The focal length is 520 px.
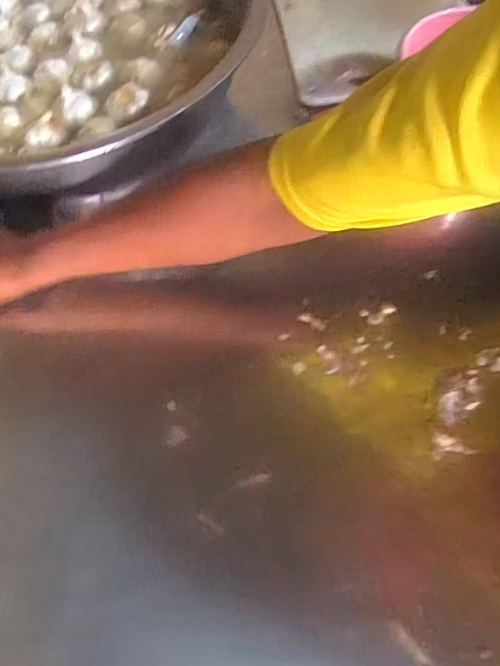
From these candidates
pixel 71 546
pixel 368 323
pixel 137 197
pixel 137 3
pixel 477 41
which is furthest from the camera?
pixel 137 3

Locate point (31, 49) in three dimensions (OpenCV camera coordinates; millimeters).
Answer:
(-261, -337, 542)

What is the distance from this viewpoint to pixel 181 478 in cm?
46.3

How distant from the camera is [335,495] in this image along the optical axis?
46.5 centimetres

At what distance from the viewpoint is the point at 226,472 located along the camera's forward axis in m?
0.47

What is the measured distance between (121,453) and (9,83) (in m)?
0.41

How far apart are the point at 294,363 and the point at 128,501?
18.5cm

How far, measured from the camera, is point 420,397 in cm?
48.0

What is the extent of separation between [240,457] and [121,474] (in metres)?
0.10

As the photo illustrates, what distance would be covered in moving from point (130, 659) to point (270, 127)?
0.55 m

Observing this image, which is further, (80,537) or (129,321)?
(129,321)

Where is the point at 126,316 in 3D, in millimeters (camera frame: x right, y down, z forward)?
(-139, -20, 570)

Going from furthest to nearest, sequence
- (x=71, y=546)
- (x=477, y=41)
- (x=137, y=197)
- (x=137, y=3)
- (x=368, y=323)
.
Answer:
(x=137, y=3) > (x=368, y=323) > (x=71, y=546) > (x=137, y=197) > (x=477, y=41)

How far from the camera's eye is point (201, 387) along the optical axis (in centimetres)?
48.6

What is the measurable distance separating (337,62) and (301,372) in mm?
398

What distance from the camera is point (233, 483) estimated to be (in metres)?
0.47

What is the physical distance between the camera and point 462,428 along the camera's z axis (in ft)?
1.55

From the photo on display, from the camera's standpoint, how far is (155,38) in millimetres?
541

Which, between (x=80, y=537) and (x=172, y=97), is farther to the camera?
(x=172, y=97)

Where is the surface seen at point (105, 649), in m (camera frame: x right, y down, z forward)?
(-0.112, 0.231, 0.429)

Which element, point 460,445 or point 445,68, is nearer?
point 445,68

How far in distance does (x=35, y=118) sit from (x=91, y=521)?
40.2cm

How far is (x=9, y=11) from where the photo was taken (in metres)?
0.57
